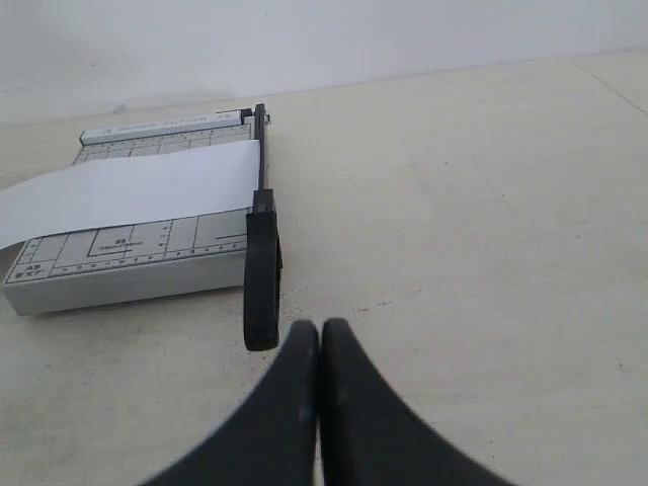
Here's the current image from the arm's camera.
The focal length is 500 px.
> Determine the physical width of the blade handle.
Close to 0.8 inches.
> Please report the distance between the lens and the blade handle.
Close to 11.2 inches.
